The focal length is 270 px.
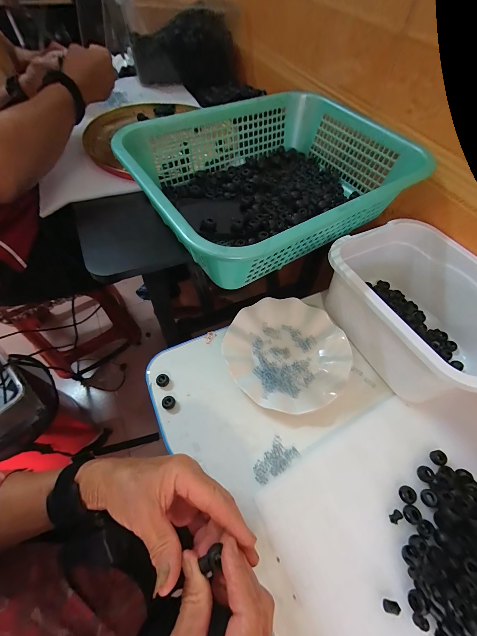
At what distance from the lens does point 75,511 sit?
26.4cm

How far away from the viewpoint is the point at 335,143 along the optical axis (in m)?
0.485

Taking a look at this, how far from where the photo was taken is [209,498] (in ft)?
0.772

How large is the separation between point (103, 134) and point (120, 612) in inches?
30.47

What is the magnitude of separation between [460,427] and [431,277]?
0.748ft

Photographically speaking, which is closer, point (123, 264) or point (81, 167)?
point (123, 264)

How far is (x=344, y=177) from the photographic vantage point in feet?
1.588

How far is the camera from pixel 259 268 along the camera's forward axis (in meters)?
0.326

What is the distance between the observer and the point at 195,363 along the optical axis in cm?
40.5

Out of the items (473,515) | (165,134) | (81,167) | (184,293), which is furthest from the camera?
(184,293)

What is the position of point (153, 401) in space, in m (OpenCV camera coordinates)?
(-0.120, 0.118, 0.373)

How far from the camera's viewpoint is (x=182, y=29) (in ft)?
2.099

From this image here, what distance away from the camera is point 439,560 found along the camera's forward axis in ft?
0.905

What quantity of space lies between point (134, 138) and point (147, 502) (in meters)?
0.449

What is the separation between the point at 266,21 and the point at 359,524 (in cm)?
95.1

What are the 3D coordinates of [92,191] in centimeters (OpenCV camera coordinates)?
(-24.8, -21.5, 45.1)

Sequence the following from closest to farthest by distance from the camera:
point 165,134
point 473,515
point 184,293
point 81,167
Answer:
point 473,515 → point 165,134 → point 81,167 → point 184,293

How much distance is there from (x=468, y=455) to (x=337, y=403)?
172mm

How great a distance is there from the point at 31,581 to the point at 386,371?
50.8cm

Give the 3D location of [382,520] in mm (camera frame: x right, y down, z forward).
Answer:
(162, 227, 298)

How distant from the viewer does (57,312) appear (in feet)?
3.912

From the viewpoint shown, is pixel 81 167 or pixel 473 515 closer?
pixel 473 515

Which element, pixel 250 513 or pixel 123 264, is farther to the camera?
pixel 123 264
